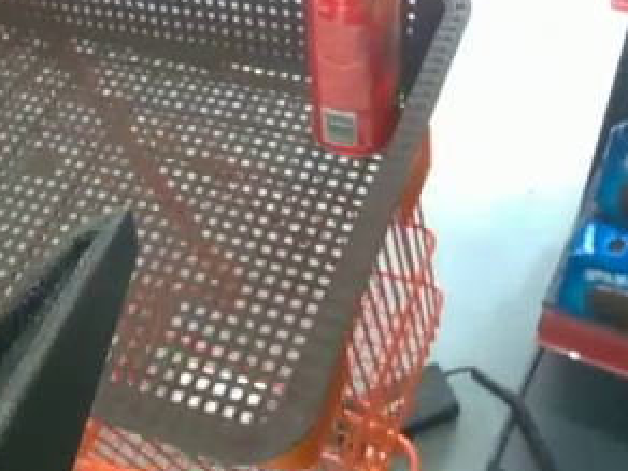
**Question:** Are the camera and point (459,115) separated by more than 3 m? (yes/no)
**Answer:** No

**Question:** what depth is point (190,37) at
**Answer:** 0.567 m

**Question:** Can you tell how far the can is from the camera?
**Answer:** 0.390 m

